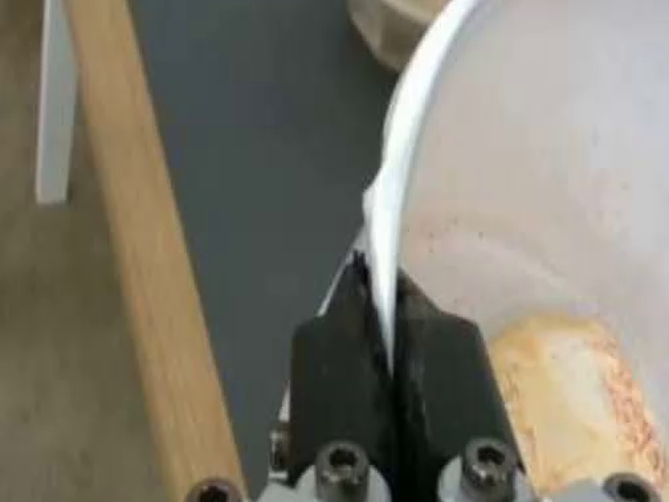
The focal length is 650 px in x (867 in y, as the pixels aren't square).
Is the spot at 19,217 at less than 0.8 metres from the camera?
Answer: no
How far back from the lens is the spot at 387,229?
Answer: 0.129 metres
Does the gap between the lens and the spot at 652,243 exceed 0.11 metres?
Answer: yes
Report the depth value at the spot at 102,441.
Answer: 1.074 metres
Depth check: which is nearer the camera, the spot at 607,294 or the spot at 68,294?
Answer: the spot at 607,294
